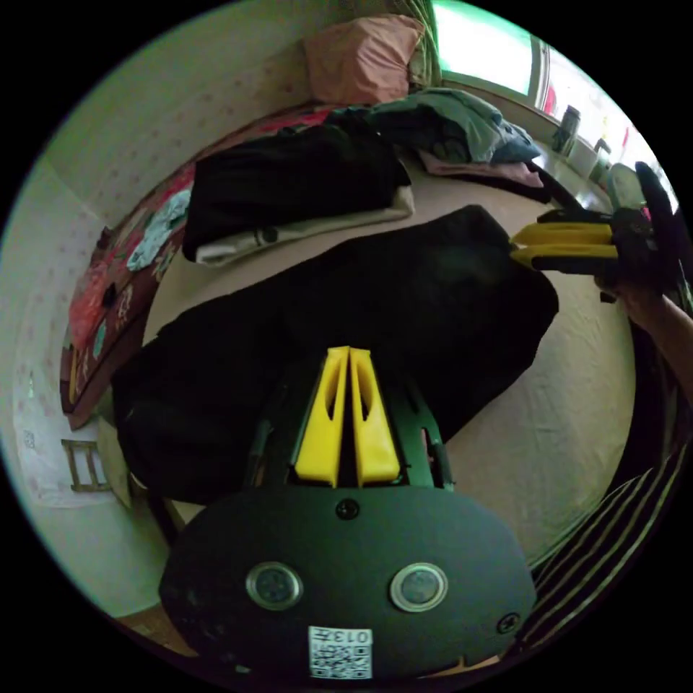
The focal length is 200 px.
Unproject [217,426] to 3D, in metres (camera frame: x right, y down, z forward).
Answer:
(-0.158, 0.089, 0.203)

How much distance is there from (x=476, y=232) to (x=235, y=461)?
41.7 cm

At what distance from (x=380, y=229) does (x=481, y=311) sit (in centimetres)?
18.5

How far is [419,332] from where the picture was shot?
0.203 metres

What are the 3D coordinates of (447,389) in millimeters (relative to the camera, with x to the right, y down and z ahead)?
(98, 37, 185)

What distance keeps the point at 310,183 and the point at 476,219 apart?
24.0 centimetres

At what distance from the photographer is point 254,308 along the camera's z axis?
23.8 cm

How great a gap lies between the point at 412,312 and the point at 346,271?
3.64 inches

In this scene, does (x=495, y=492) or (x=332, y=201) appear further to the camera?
(x=332, y=201)

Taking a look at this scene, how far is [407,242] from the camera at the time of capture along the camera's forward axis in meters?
0.230

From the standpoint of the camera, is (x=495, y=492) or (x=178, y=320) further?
(x=178, y=320)

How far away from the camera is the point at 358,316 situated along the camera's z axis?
0.715 feet

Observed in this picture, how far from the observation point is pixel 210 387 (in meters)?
0.216

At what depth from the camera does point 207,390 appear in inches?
8.45

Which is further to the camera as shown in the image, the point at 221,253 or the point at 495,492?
the point at 221,253

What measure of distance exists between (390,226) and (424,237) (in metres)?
0.067

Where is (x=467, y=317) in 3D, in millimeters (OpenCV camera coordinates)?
(128, -37, 197)

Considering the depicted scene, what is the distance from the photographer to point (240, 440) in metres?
0.198

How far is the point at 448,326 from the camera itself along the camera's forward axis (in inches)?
7.83

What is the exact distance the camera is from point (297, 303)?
23.3cm

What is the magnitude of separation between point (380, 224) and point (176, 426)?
40.8 cm
